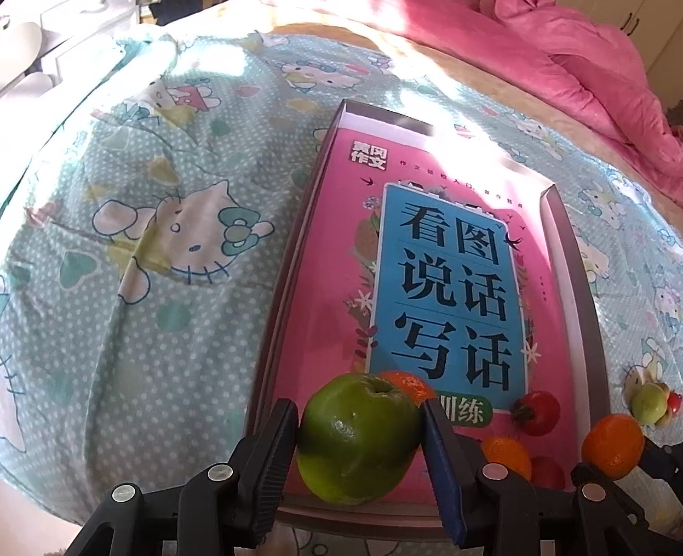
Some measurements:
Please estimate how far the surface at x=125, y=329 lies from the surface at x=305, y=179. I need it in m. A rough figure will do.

0.16 meters

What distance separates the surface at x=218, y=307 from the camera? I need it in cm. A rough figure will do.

17 centimeters

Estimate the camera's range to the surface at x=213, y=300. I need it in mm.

173 millimeters

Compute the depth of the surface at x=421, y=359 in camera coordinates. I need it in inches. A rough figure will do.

7 inches

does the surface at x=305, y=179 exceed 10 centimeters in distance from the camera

yep

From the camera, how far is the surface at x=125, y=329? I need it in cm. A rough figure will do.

15 centimeters

